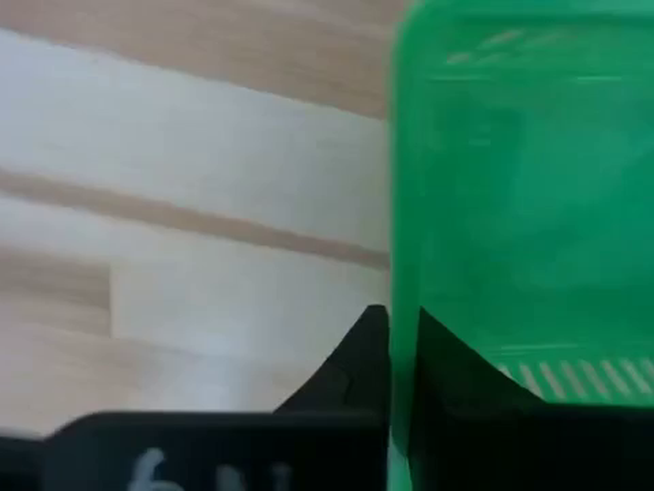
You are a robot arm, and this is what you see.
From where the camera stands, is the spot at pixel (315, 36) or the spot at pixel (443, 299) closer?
The spot at pixel (315, 36).
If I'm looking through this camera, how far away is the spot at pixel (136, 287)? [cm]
14.8 cm.
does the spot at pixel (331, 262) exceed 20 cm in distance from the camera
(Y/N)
N.
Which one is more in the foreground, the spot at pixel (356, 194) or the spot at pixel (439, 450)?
The spot at pixel (439, 450).
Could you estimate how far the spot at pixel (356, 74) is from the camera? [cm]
11.3 cm.
